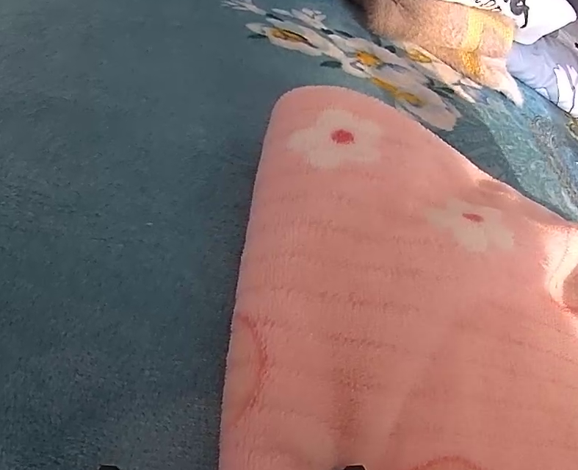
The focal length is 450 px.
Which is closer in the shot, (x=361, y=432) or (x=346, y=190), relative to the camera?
(x=361, y=432)

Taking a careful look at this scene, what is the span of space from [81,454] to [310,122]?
0.145 meters

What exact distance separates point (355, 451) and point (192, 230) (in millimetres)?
107

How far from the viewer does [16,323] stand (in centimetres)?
12.9

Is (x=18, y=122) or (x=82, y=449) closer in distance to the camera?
(x=82, y=449)

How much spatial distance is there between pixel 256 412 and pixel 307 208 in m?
0.070

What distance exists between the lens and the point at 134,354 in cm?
13.9

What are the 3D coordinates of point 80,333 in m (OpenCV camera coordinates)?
(-0.070, 0.031, 0.136)

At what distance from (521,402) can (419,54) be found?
339 mm

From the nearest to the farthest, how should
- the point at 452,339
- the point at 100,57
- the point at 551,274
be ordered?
the point at 452,339 → the point at 551,274 → the point at 100,57

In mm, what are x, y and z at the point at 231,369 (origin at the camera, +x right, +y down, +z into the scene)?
(-16, 38, 121)

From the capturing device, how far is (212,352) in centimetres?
15.1

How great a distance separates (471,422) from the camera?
128 millimetres

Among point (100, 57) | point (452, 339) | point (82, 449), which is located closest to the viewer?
point (82, 449)

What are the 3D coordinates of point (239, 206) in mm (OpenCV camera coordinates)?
(-21, -13, 196)

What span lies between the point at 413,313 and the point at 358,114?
86mm

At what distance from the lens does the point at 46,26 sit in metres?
0.235

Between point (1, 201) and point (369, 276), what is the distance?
0.467 feet

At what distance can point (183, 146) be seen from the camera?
0.207 metres

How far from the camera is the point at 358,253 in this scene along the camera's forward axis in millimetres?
146

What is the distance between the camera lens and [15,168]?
16.6cm

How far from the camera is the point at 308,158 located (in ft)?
0.540

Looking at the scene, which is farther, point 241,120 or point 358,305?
point 241,120
